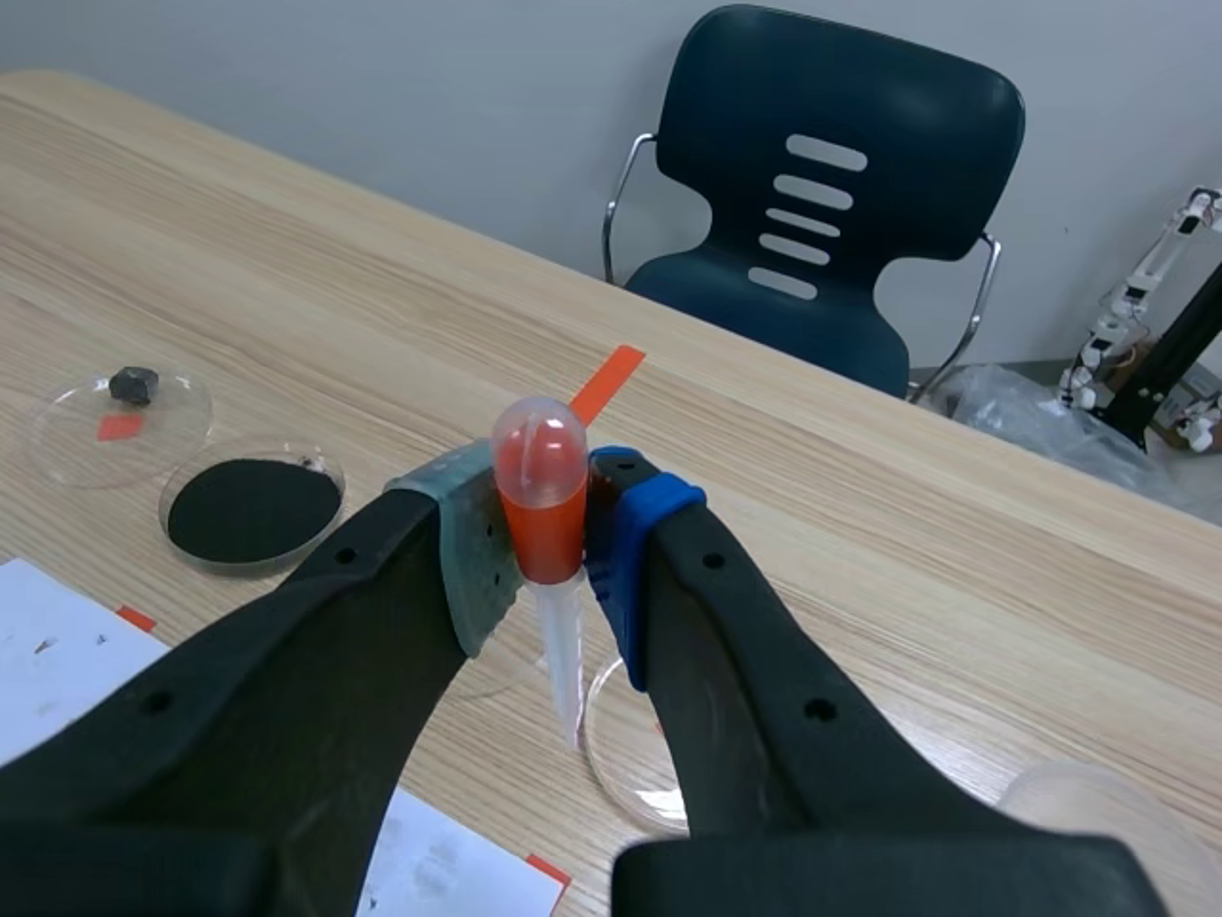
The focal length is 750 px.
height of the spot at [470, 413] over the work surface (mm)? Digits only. 0
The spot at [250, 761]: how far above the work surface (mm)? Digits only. 257
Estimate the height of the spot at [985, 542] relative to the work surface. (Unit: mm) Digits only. 0
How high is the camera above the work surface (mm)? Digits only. 325
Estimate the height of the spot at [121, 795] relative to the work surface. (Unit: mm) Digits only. 266
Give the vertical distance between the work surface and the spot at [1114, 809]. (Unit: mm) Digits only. 79
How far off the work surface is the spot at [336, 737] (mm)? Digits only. 246
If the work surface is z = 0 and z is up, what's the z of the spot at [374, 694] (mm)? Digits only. 243
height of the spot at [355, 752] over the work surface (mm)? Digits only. 242
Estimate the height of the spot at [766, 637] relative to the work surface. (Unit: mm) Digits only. 263
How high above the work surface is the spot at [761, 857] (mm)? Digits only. 279
